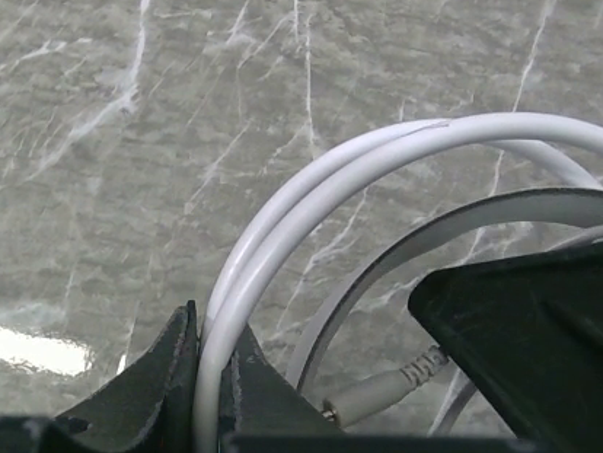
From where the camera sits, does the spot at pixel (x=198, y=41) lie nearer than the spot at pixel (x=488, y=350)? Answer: No.
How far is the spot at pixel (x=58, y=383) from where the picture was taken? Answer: 26.8 centimetres.
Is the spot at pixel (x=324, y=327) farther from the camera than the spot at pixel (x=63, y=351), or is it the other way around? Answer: The spot at pixel (x=63, y=351).
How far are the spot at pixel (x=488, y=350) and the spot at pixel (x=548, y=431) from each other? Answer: 2.3 centimetres.
